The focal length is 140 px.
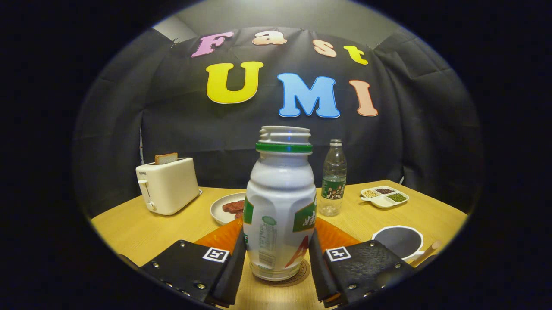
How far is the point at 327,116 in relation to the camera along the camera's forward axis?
0.655 meters

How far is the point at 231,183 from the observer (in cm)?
66.8

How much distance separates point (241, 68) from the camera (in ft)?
1.951

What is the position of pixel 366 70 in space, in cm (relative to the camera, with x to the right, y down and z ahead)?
(57.5, -68.5, 60.7)

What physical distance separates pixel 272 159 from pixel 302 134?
0.027 metres

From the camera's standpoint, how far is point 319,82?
0.627 metres

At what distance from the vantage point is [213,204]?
0.311 metres

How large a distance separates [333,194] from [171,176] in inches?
16.37

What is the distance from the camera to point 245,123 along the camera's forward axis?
63.9cm

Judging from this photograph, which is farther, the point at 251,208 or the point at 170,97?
the point at 170,97

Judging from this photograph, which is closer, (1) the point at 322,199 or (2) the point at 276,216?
(2) the point at 276,216

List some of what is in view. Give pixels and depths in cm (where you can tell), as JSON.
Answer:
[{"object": "coaster", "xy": [302, 275]}, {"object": "table", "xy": [138, 232]}, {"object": "bottle", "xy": [280, 206], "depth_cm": 8.0}]

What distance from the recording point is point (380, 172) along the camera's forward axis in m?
0.695

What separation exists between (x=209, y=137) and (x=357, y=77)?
93.7 cm

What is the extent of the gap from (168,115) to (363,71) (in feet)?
4.045

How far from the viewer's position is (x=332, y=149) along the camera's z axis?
322mm

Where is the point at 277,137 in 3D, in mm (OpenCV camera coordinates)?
(-2, -16, 86)

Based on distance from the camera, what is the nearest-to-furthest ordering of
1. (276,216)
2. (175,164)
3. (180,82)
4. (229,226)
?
(276,216) → (229,226) → (175,164) → (180,82)
